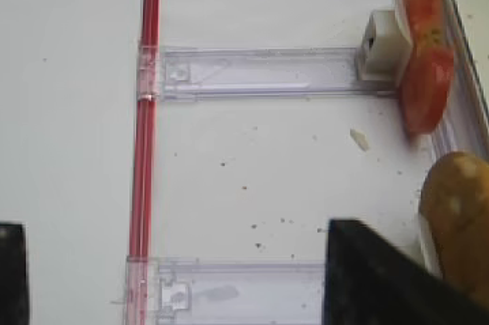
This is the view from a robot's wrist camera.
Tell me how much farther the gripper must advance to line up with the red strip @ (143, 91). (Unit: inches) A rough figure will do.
~11in
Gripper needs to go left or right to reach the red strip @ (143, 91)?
left
